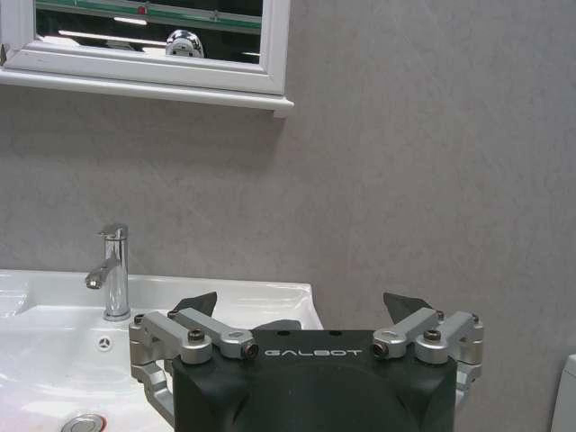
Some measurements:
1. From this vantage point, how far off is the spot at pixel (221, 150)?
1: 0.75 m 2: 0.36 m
1: 0.75 m
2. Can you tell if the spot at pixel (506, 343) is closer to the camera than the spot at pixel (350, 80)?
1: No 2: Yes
1: No
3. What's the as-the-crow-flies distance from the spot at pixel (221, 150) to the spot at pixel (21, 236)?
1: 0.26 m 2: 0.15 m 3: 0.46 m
3: 0.46 m
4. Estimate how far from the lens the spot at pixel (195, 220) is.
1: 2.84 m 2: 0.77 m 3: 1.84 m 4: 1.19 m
2: 0.77 m
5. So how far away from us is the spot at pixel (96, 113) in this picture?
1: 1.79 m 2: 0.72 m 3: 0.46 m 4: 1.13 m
2: 0.72 m
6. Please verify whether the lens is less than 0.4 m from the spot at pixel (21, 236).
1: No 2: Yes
1: No
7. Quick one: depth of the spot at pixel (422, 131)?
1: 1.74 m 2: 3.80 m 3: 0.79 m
3: 0.79 m
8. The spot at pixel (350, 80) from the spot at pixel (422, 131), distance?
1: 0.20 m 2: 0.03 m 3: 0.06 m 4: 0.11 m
1: 0.20 m
